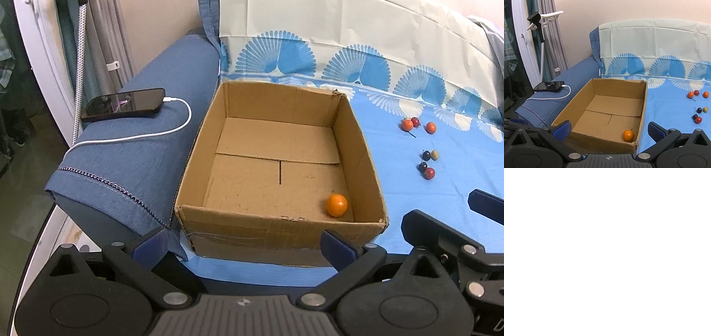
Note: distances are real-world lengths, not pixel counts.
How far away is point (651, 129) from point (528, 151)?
4.47 inches

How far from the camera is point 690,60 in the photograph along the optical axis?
0.653 m

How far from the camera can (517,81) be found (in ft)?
4.169

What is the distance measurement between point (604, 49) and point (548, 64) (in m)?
0.517

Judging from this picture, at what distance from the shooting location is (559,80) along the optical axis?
0.600 metres

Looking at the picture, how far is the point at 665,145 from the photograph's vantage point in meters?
0.061

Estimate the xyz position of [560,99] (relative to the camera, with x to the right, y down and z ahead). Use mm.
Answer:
(-199, 63, 467)

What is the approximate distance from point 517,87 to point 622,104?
1.575 m

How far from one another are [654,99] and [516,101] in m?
2.043

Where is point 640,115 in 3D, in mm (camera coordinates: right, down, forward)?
(136, 131, 461)

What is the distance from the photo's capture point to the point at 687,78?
0.696m

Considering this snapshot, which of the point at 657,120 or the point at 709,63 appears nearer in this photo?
the point at 657,120

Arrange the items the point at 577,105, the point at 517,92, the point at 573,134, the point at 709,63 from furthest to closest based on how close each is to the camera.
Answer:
the point at 517,92, the point at 709,63, the point at 577,105, the point at 573,134

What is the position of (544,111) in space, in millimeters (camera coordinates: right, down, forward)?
(-242, 99, 397)

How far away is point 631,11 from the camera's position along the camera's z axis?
785mm

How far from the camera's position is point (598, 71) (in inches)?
32.58

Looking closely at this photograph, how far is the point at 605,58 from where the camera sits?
0.845 metres

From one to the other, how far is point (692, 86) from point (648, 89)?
31.2 centimetres

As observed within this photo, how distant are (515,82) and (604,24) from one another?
139.0 cm

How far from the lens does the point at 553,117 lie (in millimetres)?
411

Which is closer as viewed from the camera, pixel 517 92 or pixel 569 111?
pixel 569 111

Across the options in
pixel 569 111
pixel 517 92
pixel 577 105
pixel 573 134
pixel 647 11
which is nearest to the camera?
pixel 573 134

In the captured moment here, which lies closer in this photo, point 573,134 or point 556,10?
point 573,134
